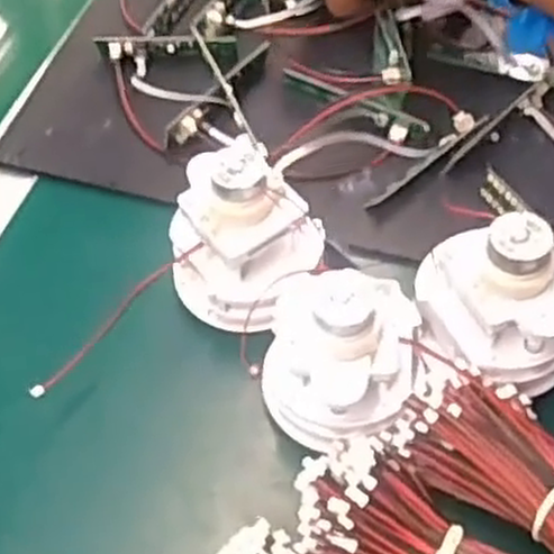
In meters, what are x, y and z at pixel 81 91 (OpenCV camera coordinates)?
(-0.115, -0.109, 0.515)

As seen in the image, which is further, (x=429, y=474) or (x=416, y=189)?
(x=416, y=189)

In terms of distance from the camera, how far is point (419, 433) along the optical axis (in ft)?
1.208

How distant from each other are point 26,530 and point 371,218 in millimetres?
222

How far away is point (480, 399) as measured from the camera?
36.7 cm

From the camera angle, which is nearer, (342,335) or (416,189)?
(342,335)

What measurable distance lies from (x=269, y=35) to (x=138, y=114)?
8.9cm

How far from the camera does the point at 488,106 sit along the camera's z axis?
50.5cm

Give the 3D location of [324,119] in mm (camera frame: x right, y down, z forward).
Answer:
(25, -85, 479)

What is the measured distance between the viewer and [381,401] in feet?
1.211

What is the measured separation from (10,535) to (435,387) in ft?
0.637

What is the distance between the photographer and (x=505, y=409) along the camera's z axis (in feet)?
1.201

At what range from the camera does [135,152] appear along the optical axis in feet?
1.611

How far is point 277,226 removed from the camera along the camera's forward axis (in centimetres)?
38.8

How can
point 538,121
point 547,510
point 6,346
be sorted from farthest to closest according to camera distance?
point 538,121
point 6,346
point 547,510

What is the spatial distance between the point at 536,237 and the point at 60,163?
265 mm

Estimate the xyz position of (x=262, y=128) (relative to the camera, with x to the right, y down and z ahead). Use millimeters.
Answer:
(-8, -85, 506)

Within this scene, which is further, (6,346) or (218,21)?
(218,21)

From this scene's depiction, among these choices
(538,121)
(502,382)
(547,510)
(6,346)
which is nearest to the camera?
(547,510)

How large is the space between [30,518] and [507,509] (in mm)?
202

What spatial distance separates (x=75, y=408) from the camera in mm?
416

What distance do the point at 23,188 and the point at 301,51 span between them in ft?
0.592

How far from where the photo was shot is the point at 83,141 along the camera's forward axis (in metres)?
0.497
